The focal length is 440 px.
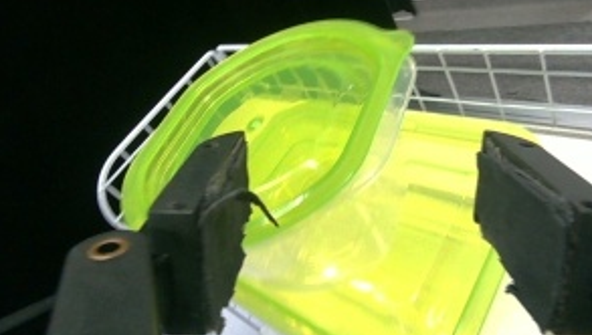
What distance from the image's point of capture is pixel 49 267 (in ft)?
3.749

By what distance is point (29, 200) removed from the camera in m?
1.080

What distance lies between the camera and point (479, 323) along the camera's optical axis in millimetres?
128

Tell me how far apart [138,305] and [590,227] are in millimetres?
68

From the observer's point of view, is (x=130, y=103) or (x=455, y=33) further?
(x=455, y=33)

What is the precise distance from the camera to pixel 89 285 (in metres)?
0.064

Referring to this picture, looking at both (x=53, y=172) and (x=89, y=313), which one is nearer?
(x=89, y=313)

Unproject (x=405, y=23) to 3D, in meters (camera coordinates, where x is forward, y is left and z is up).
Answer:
(1.941, -0.501, 0.662)

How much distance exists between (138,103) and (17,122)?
0.278 metres

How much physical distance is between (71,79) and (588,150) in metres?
1.075

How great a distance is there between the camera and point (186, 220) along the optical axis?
0.073 m

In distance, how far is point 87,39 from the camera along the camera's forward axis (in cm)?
107.4

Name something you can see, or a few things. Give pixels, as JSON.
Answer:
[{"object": "translucent lime-green rectangular plastic container", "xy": [374, 291]}, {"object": "translucent lime-green plastic bowl", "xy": [283, 130]}]

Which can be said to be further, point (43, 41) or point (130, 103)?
point (130, 103)

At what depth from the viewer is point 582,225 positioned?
0.217 feet

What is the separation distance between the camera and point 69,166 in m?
1.120

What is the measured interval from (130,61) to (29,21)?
237 mm

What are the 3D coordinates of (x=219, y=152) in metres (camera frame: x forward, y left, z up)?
(0.096, 0.016, 0.003)
